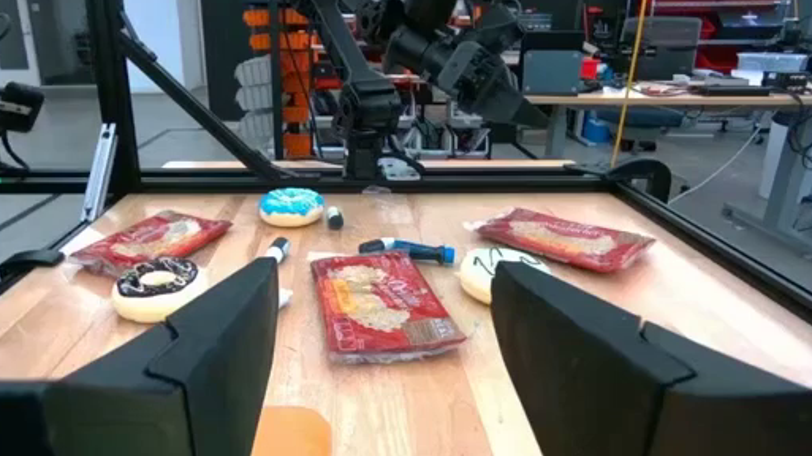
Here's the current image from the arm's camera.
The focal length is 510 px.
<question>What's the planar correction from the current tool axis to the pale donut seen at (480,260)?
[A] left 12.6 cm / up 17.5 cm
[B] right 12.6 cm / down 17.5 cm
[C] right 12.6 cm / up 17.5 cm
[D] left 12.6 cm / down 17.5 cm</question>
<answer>[B] right 12.6 cm / down 17.5 cm</answer>
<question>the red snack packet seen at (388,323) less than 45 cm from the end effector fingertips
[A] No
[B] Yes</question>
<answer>[B] Yes</answer>
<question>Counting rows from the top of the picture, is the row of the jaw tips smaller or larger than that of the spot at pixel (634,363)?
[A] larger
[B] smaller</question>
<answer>[B] smaller</answer>
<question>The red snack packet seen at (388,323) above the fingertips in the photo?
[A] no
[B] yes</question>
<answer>[A] no</answer>
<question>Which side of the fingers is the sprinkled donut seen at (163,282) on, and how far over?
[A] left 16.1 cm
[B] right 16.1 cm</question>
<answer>[A] left 16.1 cm</answer>
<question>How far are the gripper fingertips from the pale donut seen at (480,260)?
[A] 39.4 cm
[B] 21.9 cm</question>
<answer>[A] 39.4 cm</answer>
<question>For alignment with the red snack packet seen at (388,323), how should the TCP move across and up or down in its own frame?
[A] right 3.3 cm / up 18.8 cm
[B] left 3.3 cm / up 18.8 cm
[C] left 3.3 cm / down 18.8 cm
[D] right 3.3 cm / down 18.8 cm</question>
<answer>[D] right 3.3 cm / down 18.8 cm</answer>
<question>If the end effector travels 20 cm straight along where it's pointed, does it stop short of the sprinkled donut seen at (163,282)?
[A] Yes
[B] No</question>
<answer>[A] Yes</answer>
